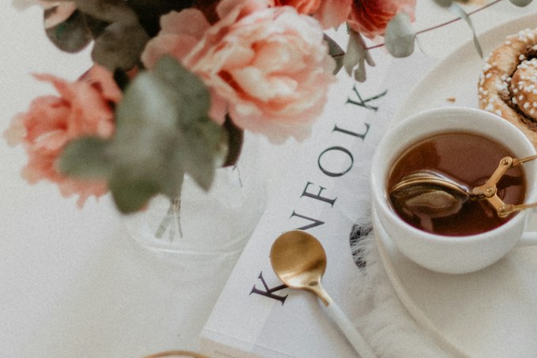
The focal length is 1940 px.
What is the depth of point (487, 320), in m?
1.022
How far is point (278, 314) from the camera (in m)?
1.034
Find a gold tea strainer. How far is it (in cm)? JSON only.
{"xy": [460, 193], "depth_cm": 101.9}
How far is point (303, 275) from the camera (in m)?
1.048
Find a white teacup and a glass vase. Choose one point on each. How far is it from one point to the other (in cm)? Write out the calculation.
White teacup: pixel (468, 244), depth ~ 100.2 cm
Glass vase: pixel (204, 214), depth ~ 109.4 cm
Offset across the image ~ 14.6 cm
Depth offset = 109.4 - 100.2 = 9.2 cm
Straight-line distance = sqrt(offset across the image**2 + depth offset**2) = sqrt(14.6**2 + 9.2**2) = 17.3 cm
